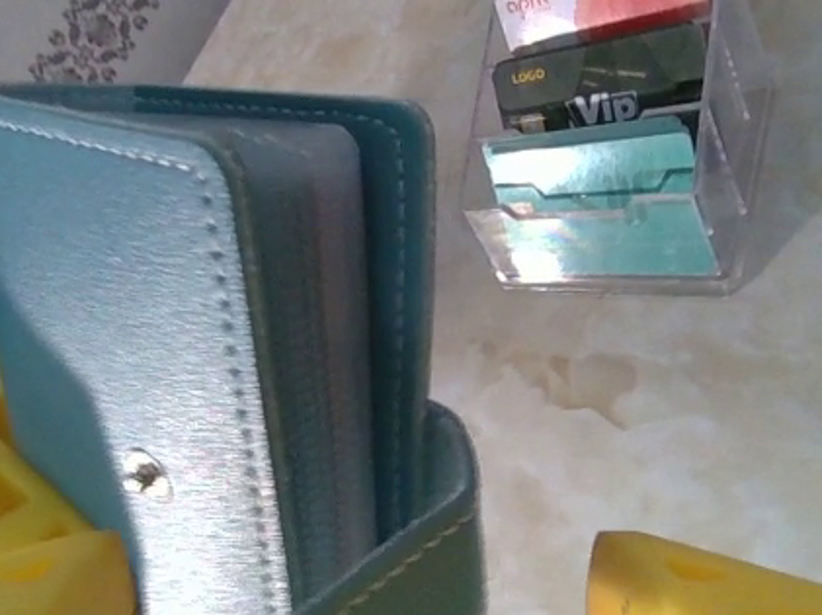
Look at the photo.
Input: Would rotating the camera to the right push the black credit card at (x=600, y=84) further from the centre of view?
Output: no
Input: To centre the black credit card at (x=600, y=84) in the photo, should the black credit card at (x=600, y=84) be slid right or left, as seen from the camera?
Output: left
